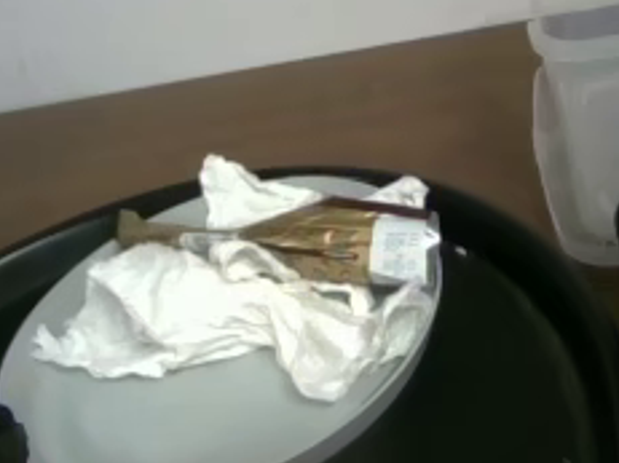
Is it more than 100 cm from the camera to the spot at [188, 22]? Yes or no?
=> No.
